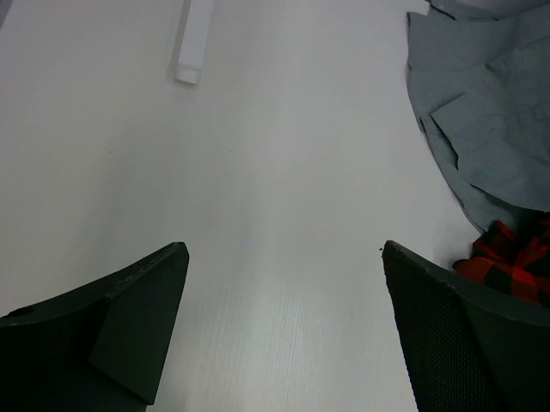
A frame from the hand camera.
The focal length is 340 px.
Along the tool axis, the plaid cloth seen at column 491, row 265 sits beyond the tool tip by 152 mm.
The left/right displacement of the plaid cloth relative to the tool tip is 288 mm to the right.
